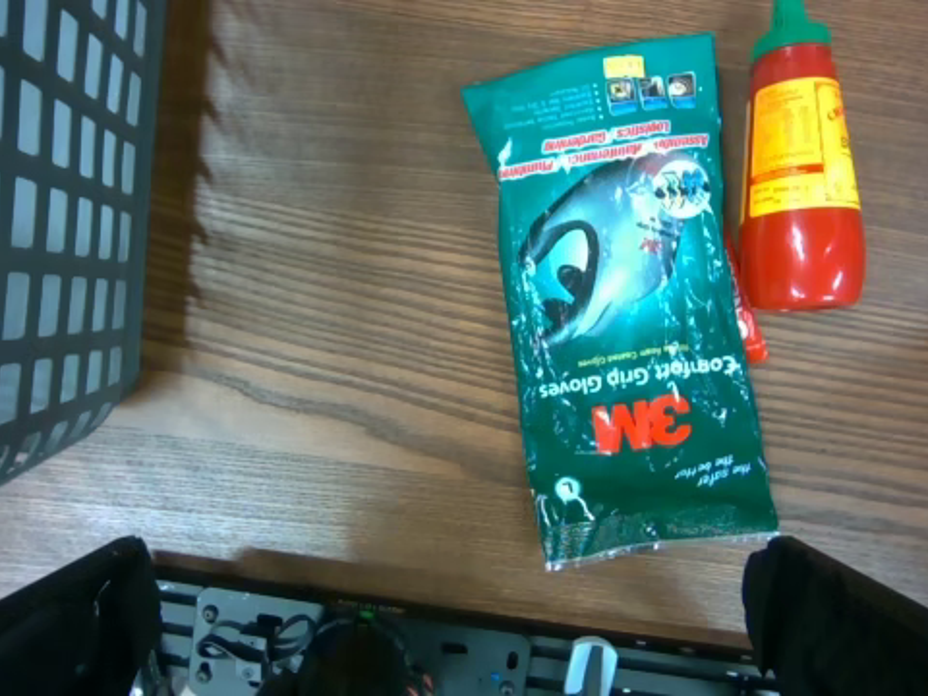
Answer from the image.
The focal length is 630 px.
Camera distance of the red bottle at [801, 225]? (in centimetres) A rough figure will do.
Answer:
32 centimetres
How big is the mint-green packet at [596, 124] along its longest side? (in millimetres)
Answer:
282 millimetres
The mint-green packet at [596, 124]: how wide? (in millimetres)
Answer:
126 millimetres
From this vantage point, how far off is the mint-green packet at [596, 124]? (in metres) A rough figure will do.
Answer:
0.34 metres
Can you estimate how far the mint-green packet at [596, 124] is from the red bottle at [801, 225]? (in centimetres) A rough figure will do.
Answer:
12 centimetres
